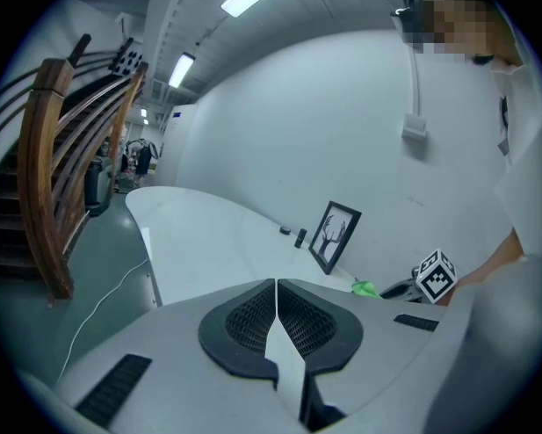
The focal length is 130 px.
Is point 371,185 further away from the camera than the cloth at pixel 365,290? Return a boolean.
true
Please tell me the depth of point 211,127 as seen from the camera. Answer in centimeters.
approximately 128.7 cm
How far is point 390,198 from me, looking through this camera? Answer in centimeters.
approximately 37.1 cm
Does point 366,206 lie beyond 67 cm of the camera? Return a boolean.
false
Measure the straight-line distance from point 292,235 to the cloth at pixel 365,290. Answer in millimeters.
approximately 367 mm
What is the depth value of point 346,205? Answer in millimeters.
approximately 474 mm
